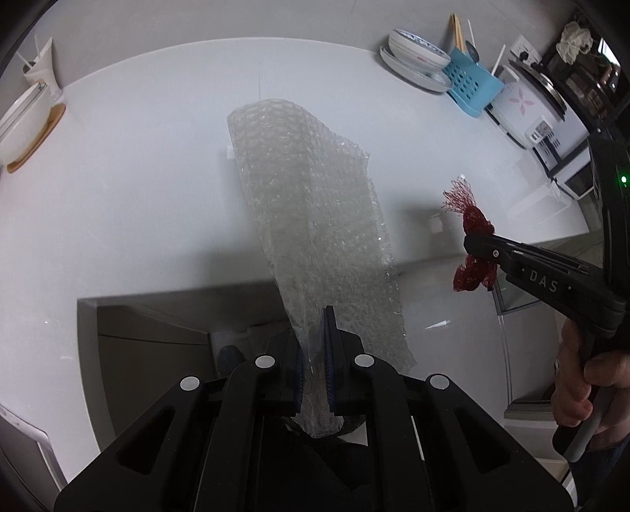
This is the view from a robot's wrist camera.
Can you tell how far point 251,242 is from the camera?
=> 200 millimetres
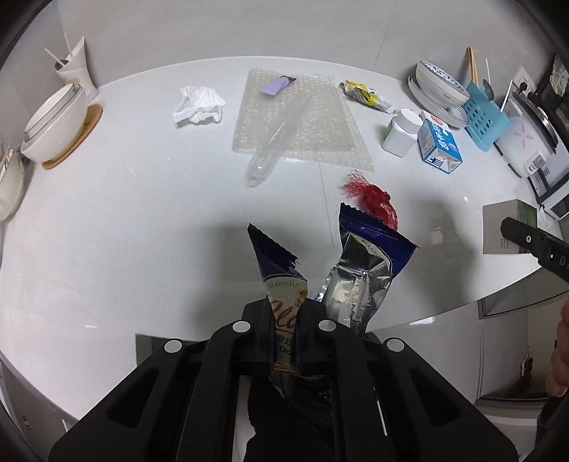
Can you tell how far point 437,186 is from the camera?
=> 269 millimetres
